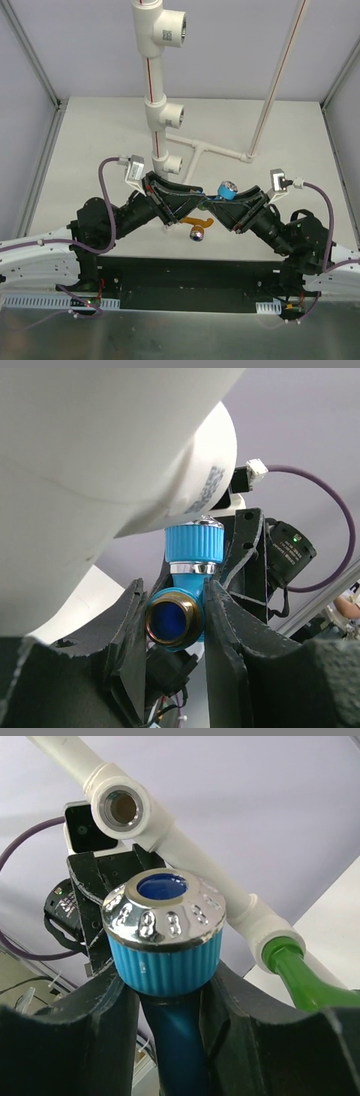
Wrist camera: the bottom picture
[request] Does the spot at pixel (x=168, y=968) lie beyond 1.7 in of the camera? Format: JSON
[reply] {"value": true}
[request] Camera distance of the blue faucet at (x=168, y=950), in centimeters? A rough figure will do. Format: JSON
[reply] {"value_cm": 9}
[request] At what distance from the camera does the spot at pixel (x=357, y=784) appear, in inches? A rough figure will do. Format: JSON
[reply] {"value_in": 32}
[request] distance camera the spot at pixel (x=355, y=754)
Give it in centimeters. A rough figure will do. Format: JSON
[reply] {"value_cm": 79}
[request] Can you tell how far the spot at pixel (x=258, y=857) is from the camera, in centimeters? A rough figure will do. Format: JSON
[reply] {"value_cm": 79}
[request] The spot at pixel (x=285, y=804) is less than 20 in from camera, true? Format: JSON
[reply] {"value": false}
